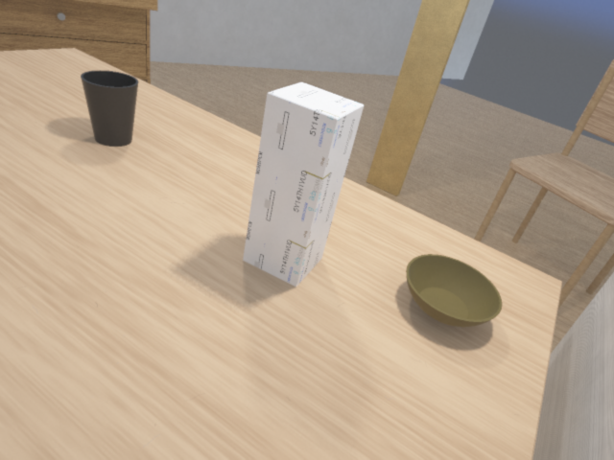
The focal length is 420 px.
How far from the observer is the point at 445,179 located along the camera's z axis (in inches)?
96.02

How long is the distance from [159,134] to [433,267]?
50.7 centimetres

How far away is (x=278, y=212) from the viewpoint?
0.448m

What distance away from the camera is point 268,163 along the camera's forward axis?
0.427m

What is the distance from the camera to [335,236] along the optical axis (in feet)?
1.921

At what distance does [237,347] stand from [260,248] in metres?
0.122

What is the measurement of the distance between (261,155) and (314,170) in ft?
0.194

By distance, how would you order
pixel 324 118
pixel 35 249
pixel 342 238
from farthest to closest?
1. pixel 342 238
2. pixel 35 249
3. pixel 324 118

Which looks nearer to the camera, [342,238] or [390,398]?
[390,398]

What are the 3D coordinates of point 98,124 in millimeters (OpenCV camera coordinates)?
(-309, -158, 645)

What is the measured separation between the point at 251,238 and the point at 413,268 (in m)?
0.198

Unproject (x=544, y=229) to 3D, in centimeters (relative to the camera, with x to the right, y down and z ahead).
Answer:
(124.9, -0.3, 215.9)

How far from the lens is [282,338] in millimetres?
418

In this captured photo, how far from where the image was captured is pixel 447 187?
2353 mm

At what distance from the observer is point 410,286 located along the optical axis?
1.544ft

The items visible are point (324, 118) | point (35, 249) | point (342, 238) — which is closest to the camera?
point (324, 118)

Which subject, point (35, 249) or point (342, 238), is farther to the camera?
point (342, 238)

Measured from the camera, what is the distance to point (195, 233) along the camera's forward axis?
0.530 meters

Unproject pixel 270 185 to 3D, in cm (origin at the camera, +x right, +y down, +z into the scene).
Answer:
(-3.8, -4.6, 43.8)

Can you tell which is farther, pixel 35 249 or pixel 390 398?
pixel 35 249

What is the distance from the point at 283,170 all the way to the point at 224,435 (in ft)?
0.789

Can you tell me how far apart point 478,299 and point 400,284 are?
95 millimetres

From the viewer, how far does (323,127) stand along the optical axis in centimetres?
38.2
